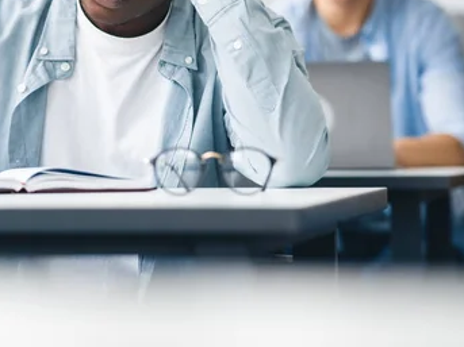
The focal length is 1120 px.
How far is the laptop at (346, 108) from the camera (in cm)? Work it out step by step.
Edges: (350, 61), (350, 168)
Real size ~ 22.9 cm
Size in pixels = 168 - 61 = 107 px
Distance from the camera = focal length * real size / size in pixels = 1120 * 22.9 / 107 = 239.7 cm
